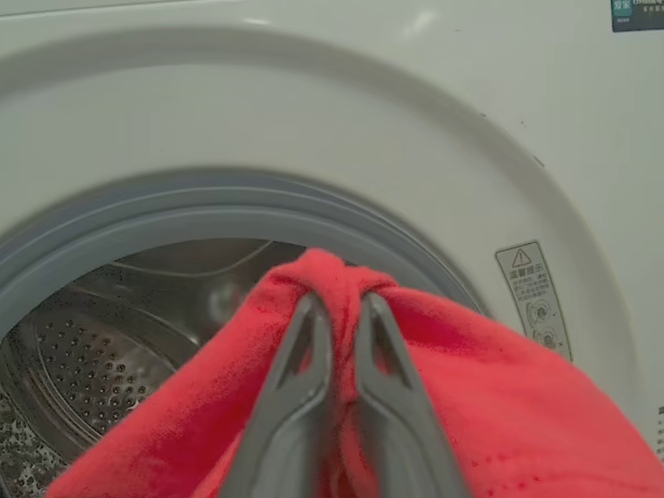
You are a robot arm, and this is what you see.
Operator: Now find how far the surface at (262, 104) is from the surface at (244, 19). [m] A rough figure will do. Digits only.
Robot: 0.04
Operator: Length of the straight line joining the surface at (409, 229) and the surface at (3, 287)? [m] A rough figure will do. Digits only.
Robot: 0.19
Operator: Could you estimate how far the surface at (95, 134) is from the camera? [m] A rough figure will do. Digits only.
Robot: 0.22
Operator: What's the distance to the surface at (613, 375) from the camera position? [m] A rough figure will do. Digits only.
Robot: 0.30
